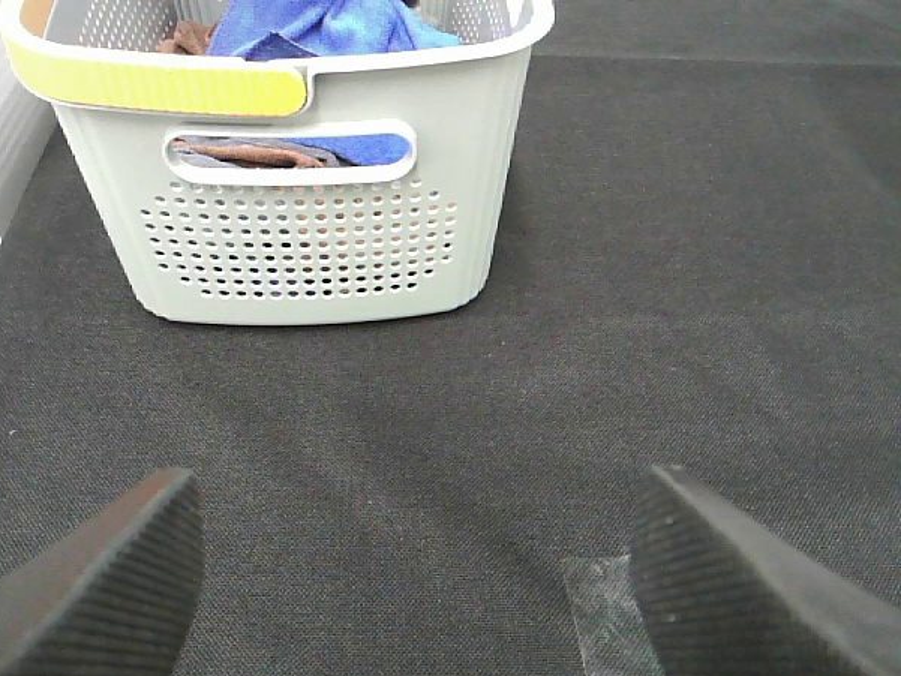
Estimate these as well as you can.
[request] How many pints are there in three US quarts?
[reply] There are six pints in three US quarts.
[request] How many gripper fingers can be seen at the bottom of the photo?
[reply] Two
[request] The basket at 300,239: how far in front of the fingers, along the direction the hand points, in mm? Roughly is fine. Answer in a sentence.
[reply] I'd say 297 millimeters.
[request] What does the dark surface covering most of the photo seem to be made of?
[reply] It seems to be made of woven fabric.
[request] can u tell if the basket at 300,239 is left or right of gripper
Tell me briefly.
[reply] Easy: left.
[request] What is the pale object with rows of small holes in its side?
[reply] A laundry-style basket
